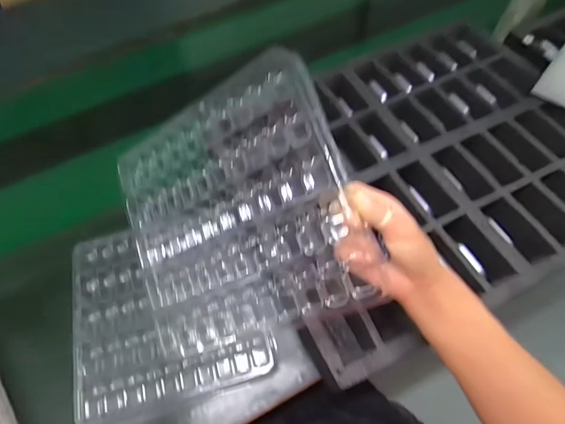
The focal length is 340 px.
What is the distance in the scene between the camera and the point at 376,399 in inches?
22.09

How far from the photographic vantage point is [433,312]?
1.111 ft

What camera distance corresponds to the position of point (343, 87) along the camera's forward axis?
58.1 centimetres

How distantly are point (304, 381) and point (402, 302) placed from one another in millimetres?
184

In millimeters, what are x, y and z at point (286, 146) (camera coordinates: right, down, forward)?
(2, -66, 344)

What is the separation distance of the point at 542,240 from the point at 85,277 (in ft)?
2.062

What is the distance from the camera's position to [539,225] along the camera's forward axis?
1.511 feet

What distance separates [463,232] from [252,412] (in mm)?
358

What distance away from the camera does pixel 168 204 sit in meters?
0.391

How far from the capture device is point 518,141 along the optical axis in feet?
1.736

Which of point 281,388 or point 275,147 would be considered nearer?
point 275,147

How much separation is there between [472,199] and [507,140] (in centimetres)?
12.1

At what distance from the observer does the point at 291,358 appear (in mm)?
463

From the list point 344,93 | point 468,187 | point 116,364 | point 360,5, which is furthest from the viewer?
point 360,5

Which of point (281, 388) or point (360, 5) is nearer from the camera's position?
point (281, 388)

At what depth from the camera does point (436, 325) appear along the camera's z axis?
13.52 inches

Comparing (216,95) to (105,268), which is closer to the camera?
(216,95)

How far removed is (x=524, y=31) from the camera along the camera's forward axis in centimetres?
66.7

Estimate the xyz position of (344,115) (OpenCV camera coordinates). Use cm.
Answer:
(9.5, -15.3, 55.0)

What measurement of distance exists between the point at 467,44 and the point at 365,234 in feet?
1.717

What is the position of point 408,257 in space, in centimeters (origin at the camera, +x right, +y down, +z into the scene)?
(11.3, 4.1, 32.1)

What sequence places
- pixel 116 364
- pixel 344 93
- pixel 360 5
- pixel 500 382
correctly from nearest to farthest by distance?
pixel 500 382 → pixel 116 364 → pixel 344 93 → pixel 360 5

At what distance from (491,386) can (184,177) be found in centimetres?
37.2
